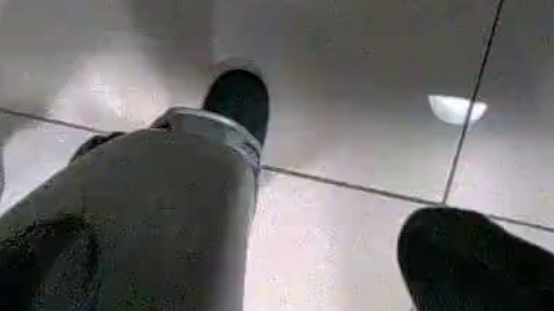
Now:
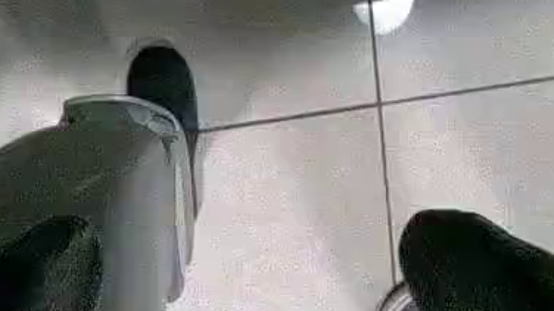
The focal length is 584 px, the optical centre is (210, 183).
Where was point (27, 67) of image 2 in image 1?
[124, 49]
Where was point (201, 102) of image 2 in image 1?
[269, 139]
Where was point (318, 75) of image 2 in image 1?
[392, 158]
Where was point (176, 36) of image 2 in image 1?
[270, 68]
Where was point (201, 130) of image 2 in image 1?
[263, 166]
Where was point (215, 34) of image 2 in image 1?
[310, 84]
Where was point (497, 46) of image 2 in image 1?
out of view
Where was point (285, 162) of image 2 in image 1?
[329, 226]
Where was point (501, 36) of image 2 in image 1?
out of view
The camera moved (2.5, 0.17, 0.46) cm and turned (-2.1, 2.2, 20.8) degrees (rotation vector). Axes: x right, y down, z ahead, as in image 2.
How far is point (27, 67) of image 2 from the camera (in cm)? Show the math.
Match in image 1: (124, 49)
Lens distortion: small
Without the rotation = (124, 49) rotated by (2.1, -2.2, -20.8) degrees = (54, 70)
Disparity in x = 54 - 27 = 27 px
Pixels from centre = 54 - 210 = -156 px
Depth = (focal length * move right - pixels from centre * move ahead) / disparity = (584 * 2.5 - (-156) * 0.46) / 27 = (1460 - (-71.76)) / 27 = 1531.76 / 27 = 56.7 cm
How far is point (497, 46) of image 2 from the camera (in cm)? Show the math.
Match in image 1: out of view, so can't triangulate
Depth by eye: about 52.8 cm
